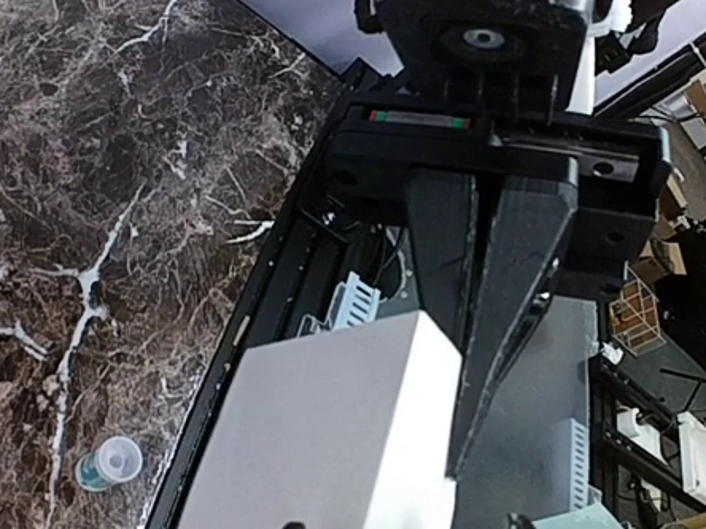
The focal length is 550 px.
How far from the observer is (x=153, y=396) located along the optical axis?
0.36 meters

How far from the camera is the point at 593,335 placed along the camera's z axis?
0.79 metres

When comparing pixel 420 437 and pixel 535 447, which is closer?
pixel 420 437

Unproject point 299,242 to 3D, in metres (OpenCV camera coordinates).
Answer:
(-0.050, -0.021, 0.510)

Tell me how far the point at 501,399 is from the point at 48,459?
46.6 cm

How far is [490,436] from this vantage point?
550 mm

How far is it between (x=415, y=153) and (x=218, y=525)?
106 mm

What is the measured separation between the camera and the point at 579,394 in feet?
2.27

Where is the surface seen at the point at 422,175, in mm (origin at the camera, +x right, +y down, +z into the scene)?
(18, -24, 144)

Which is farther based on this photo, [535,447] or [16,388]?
[535,447]

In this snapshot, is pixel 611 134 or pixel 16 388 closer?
pixel 611 134

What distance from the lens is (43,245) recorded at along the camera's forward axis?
1.165ft

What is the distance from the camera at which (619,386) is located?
2.387ft

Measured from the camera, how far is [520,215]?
0.437ft

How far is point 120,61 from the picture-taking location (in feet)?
1.53

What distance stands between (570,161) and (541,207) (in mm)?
16

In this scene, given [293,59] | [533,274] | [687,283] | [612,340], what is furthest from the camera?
[687,283]

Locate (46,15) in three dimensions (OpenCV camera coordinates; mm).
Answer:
(-298, -235, 431)

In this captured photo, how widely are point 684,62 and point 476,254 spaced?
641mm

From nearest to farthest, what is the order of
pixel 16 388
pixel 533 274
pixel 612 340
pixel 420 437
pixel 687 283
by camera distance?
pixel 420 437
pixel 533 274
pixel 16 388
pixel 612 340
pixel 687 283

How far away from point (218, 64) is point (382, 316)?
1.040ft

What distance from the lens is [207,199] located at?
46.6 centimetres

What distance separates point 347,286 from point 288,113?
8.12 inches
